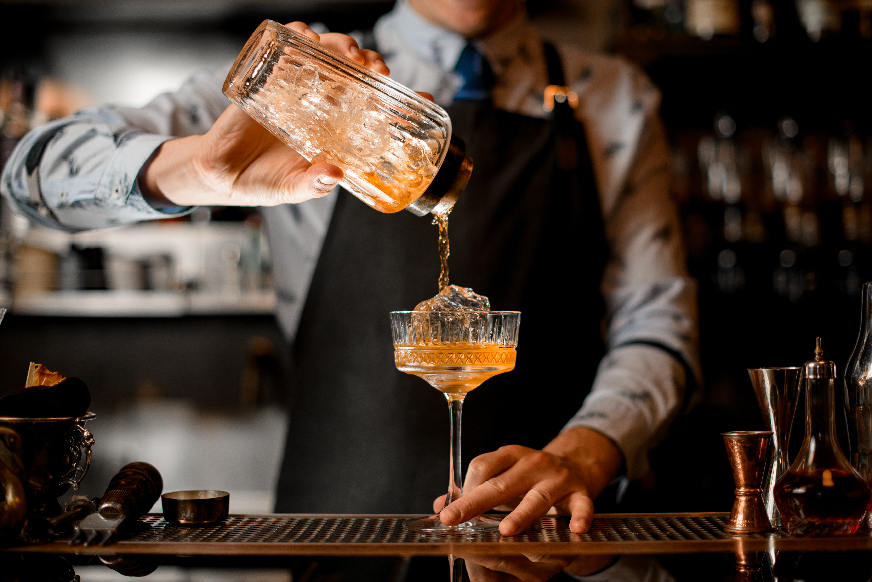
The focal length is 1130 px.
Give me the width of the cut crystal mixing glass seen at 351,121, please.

About 7.7 cm.

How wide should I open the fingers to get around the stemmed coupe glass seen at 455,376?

About 8.8 cm.

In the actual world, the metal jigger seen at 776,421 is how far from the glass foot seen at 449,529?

About 25.9 cm.

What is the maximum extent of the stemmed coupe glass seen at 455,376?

About 16.9 cm.

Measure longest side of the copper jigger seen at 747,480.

About 7.5 cm.

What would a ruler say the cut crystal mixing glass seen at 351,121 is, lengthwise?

About 19.4 cm.

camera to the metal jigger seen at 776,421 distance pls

About 85.3 cm.

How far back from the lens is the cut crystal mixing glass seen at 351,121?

About 84.0 cm.

